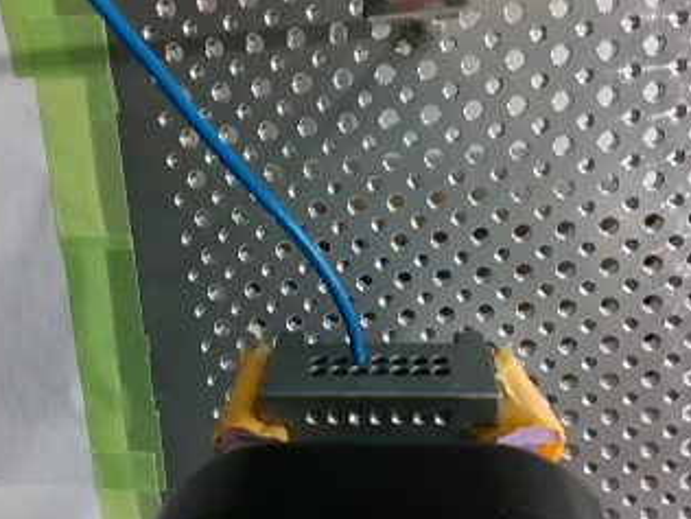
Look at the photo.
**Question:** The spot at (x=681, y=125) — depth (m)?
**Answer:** 0.298

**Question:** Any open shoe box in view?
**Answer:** No

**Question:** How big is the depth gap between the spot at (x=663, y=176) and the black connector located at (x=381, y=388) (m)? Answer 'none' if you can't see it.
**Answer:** 0.195

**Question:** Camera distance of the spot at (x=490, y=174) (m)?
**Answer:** 0.316

